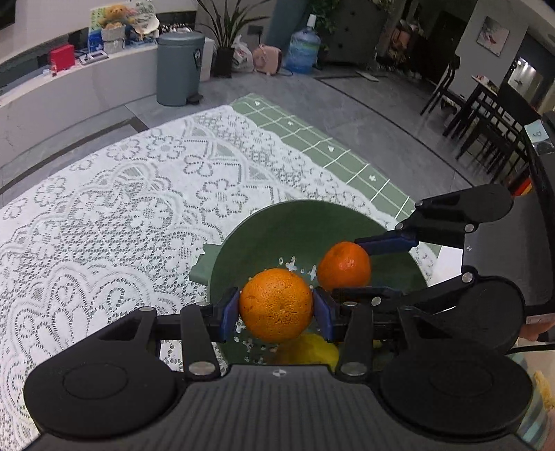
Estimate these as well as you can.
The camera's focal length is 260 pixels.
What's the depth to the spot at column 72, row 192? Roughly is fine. 28 centimeters
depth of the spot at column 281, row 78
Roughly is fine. 182 centimeters
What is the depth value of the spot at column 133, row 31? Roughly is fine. 97 centimeters
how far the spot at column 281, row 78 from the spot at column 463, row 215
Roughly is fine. 207 centimeters
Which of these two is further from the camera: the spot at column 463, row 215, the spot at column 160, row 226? the spot at column 160, row 226
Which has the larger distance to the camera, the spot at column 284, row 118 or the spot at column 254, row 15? the spot at column 254, row 15
